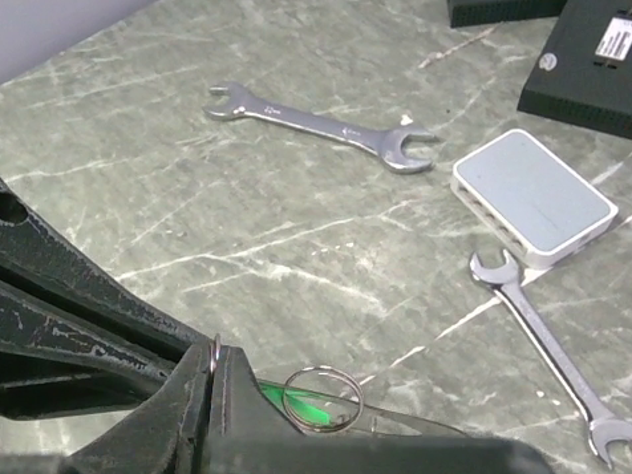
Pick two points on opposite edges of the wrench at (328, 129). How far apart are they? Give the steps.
Physical size ≈ 18.5 cm
Endpoints: (216, 104), (403, 147)
Size in the image = √((403 - 216)² + (147 - 104)²) = 192 px
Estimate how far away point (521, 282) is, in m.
0.42
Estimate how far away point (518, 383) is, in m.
0.39
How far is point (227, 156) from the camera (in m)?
0.53
